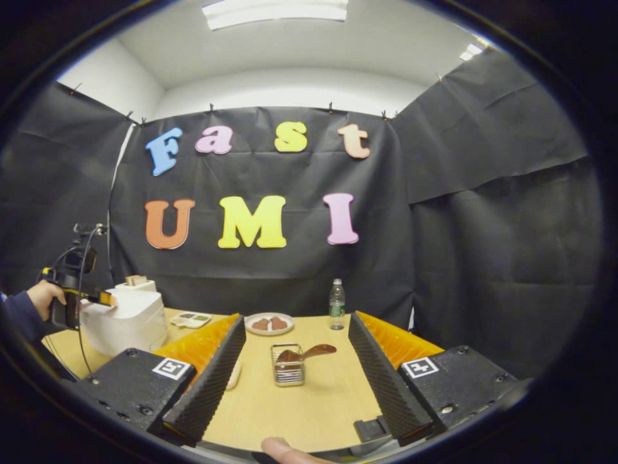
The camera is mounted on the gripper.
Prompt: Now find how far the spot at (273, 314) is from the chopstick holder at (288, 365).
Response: 498 millimetres

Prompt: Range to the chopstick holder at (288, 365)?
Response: 387 millimetres

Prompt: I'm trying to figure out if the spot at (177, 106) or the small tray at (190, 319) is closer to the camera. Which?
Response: The small tray at (190, 319)

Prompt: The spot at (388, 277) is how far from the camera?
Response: 1105 millimetres

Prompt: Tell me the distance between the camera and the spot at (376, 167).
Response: 1143 millimetres

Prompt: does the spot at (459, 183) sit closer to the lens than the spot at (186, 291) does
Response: Yep

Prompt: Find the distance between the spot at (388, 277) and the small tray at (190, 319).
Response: 1055 millimetres

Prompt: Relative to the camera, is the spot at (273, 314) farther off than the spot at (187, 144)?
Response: Nope

